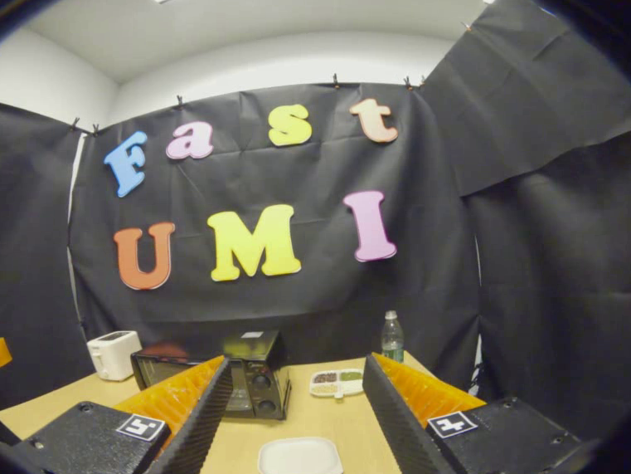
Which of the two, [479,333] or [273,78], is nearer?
[479,333]

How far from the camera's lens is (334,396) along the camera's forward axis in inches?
22.24

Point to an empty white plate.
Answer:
[300, 458]

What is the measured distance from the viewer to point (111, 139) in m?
1.004

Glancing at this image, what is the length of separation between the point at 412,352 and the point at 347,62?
1.771 metres

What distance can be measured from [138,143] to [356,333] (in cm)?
139.8

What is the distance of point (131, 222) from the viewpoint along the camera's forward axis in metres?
0.973

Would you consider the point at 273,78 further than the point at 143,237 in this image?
Yes

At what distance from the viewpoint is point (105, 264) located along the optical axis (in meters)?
0.920

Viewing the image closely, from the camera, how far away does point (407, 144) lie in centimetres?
106.0

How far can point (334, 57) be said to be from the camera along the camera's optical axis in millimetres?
1297

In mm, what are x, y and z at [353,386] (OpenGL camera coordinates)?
(109, -438, -591)

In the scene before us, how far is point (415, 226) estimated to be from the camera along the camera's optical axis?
1022 millimetres

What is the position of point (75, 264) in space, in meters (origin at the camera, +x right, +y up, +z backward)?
(-1.113, -0.118, -0.847)

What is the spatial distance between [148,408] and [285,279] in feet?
3.038

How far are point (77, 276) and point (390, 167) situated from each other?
1.540m

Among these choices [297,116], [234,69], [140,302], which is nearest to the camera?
[140,302]

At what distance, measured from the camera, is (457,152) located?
3.260 feet
